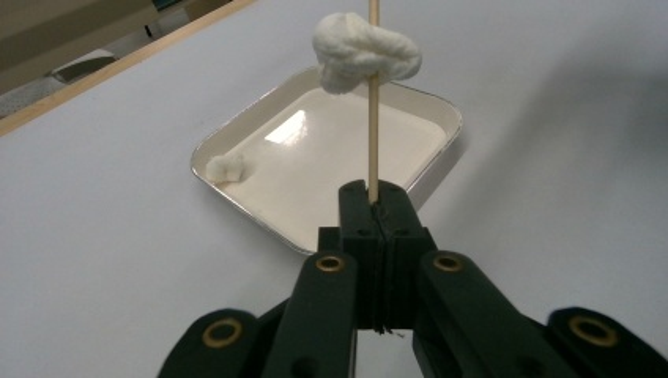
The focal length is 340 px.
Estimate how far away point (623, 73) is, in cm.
25.9
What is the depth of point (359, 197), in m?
0.10
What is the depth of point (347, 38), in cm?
9.6
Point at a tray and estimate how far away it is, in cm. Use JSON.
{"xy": [298, 134], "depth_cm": 26.7}
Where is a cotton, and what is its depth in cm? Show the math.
Pixel: (359, 51)
Edge pixels: (319, 58), (405, 37)
Size in the image = √((405 − 319)² + (58 − 37)²) = 89 px
True size ≈ 2.6 cm
Distance = focal length × true size ÷ size in the image = 340 × 2.6 ÷ 89 = 9.9 cm
